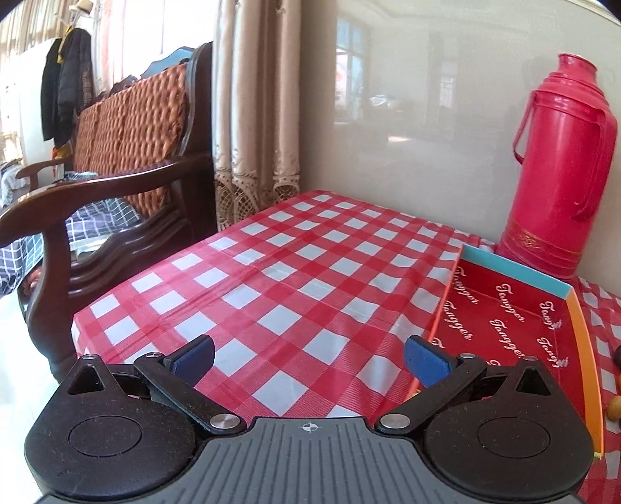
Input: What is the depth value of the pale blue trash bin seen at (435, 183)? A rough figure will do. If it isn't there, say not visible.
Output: not visible
Input: Where in the image do you see the dark wooden chair, and how far from the camera (in centimeters)? If it isn't there, say not visible.
Output: (116, 186), 49 cm
Input: The cardboard box is how far from the camera? A rough figure will do. If it isn't there, say not visible.
Output: About 28 cm.
